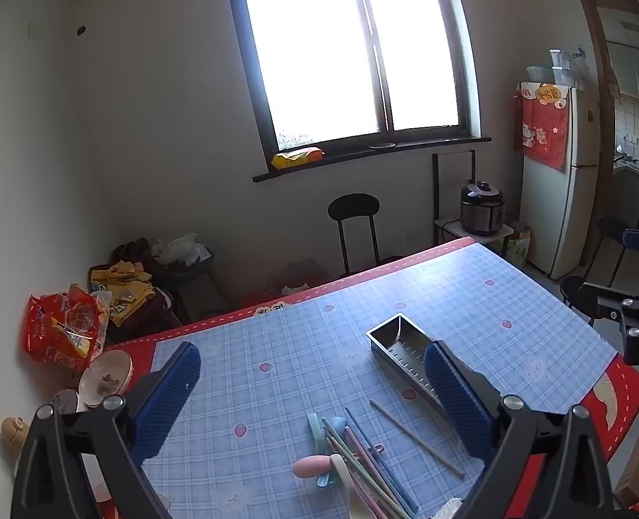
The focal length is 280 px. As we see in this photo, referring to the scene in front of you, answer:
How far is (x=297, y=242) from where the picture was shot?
1.50 metres

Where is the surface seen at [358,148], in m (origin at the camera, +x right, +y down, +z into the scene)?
(0.218, -0.614, 1.455)

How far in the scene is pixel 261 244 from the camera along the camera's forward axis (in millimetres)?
1449

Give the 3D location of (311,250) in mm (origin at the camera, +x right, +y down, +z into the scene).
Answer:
(-44, -52, 1546)

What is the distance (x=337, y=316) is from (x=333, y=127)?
1144 millimetres

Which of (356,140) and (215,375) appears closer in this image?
(215,375)

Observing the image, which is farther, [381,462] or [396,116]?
[396,116]

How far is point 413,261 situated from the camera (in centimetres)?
83.0

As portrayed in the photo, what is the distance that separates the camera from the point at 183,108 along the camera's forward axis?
1055 millimetres

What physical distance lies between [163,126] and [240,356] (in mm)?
1105

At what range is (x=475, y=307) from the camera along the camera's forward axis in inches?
24.06

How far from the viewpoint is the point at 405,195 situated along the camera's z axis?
5.204 feet

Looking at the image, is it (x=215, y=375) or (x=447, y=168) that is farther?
(x=447, y=168)

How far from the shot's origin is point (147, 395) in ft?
0.23

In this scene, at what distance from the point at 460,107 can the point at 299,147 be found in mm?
1201

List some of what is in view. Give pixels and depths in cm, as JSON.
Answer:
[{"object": "blue checked mat", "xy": [268, 339], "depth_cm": 65.1}]

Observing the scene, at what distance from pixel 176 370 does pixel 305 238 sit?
1.43m

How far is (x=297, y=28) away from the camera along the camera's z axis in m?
1.10
